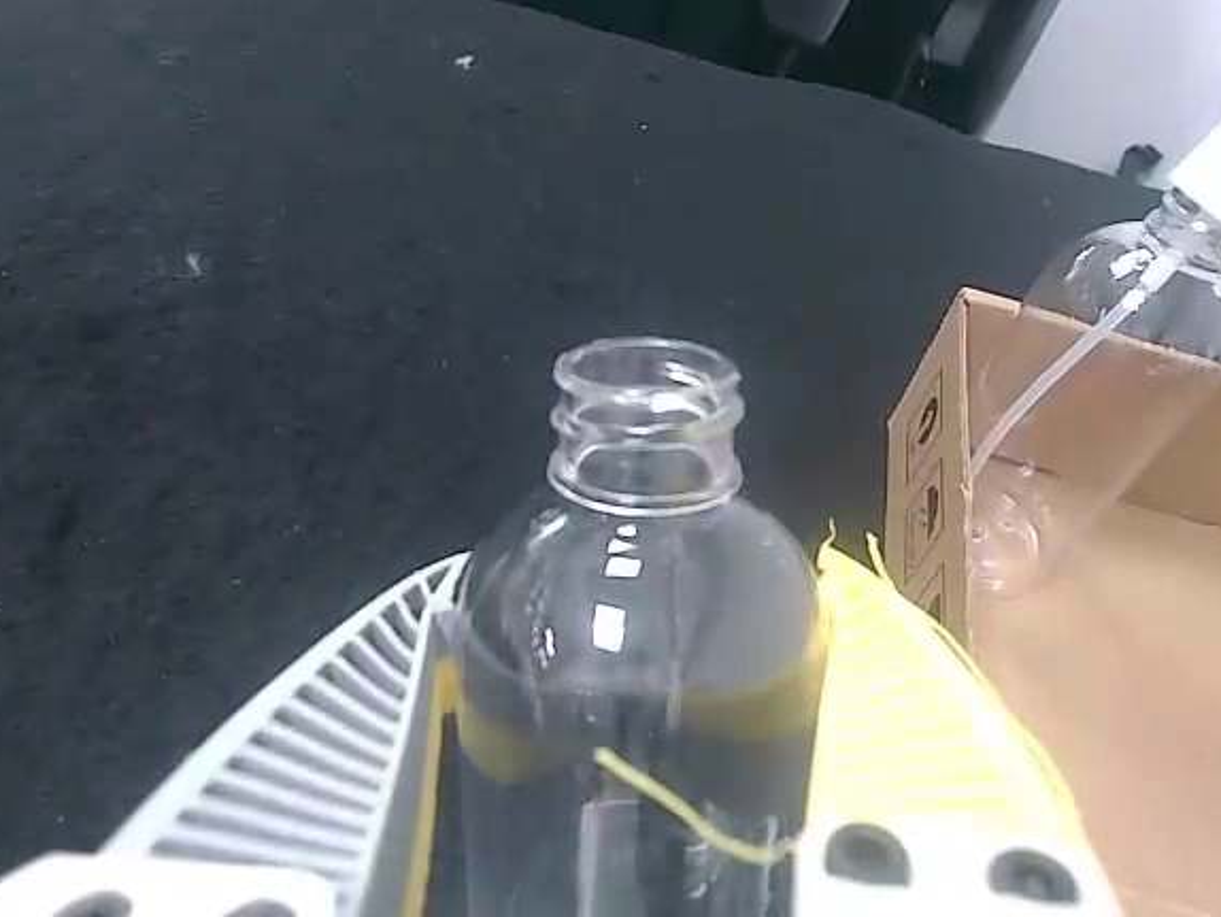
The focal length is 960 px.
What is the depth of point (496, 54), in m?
0.388
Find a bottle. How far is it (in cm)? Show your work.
Position in the image: (1130, 326)
Endpoints: (1063, 251), (1216, 386)
Size in pixels = √((1216 - 1063)² + (386 - 251)²) = 204 px
True size ≈ 4.0 cm
Distance from the camera = focal length · true size / size in pixels = 960 · 4.0 / 204 = 18.8 cm
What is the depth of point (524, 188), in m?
0.333
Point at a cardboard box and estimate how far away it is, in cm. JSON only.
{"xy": [1153, 662], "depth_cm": 25.2}
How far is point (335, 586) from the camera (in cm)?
22.2
